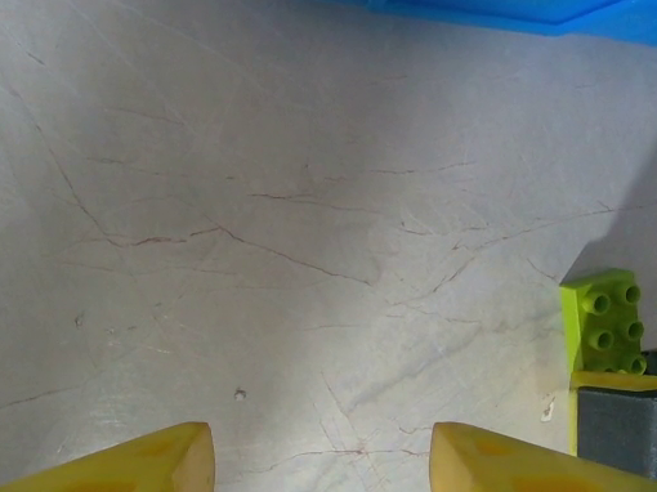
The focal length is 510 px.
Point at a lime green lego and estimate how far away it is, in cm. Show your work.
Location: (603, 327)
Endpoints: (564, 327), (638, 320)
Apparent size = sqrt((638 - 564)^2 + (327 - 320)^2) = 74 px
Actual size: about 3.0 cm
Distance from the camera = focal length * actual size / apparent size = 510 * 3.0 / 74 = 20.7 cm
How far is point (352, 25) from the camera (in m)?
0.179
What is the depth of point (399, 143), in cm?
18.9
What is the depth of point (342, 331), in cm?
19.1
